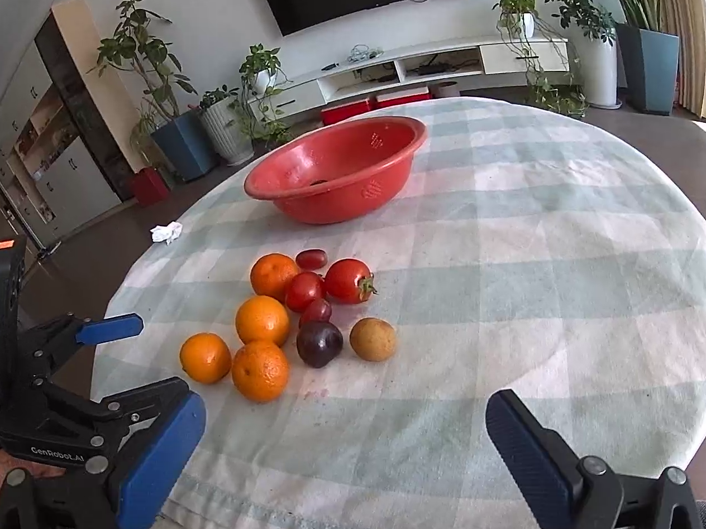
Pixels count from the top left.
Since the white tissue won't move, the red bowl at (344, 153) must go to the left in the image to meet it.
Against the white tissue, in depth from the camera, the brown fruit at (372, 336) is closer.
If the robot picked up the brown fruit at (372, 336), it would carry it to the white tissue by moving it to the left in the frame.
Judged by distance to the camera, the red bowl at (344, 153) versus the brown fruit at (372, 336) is farther.
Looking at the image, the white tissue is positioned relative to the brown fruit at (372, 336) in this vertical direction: up.
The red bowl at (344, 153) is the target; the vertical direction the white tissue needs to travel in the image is up.
